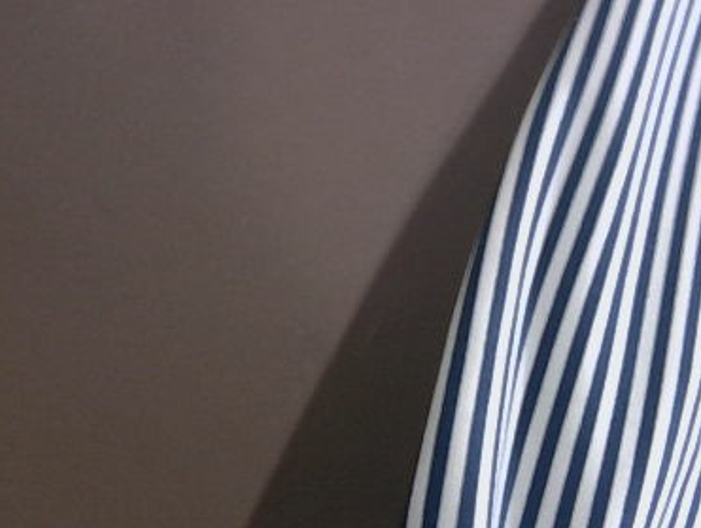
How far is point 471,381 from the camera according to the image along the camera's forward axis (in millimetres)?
188

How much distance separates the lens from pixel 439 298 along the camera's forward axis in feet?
0.692

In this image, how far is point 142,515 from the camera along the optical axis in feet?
0.659

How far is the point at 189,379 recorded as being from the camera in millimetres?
205

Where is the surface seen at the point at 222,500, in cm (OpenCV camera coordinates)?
(-2.9, 5.4, 20.3)

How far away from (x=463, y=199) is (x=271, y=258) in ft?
0.160

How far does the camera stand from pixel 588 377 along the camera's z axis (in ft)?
0.665

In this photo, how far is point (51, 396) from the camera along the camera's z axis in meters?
0.202

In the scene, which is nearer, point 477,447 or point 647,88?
point 477,447

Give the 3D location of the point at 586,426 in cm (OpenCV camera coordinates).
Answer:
(5.5, 3.8, 20.1)

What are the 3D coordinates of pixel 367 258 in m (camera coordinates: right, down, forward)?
(0.004, -0.001, 0.211)

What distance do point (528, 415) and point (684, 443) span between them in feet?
0.139

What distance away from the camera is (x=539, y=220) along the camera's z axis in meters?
0.208

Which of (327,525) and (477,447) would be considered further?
(327,525)

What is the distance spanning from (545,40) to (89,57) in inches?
4.36

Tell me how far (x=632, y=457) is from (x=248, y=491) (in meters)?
0.089

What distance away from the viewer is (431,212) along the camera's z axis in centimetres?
21.3

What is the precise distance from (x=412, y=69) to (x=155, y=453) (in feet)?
0.360

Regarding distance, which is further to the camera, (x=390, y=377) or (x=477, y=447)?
(x=390, y=377)

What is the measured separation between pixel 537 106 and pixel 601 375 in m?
0.067

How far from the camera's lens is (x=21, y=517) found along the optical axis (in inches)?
7.84
